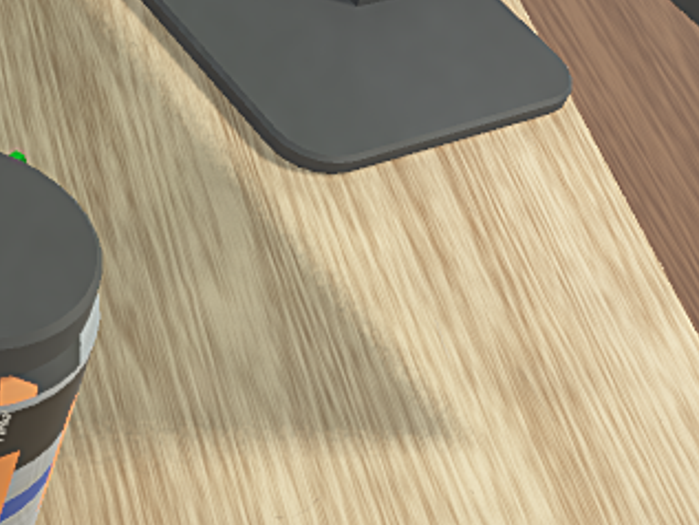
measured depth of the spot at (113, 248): 69.0 cm
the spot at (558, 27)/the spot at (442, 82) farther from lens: The spot at (558, 27)
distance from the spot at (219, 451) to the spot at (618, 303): 20.2 cm
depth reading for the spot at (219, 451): 63.6 cm
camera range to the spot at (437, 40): 83.5 cm
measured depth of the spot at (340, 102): 78.0 cm
